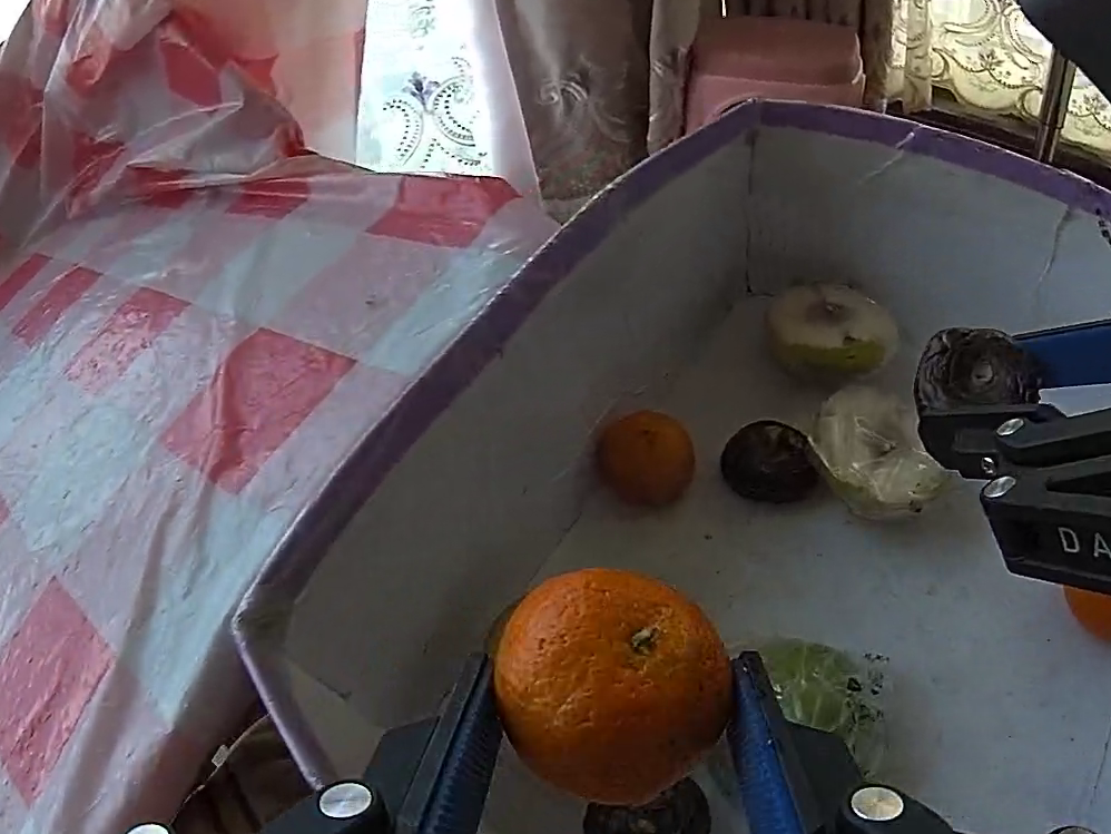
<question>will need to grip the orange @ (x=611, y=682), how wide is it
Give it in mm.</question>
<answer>The orange @ (x=611, y=682): about 40 mm.</answer>
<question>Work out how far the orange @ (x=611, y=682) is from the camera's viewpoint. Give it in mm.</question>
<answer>About 102 mm from the camera.</answer>
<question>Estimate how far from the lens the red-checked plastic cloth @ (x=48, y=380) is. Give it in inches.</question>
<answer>It's about 9.0 in away.</answer>
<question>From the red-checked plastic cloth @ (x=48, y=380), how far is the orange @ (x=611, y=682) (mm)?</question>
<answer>Somewhere around 298 mm.</answer>
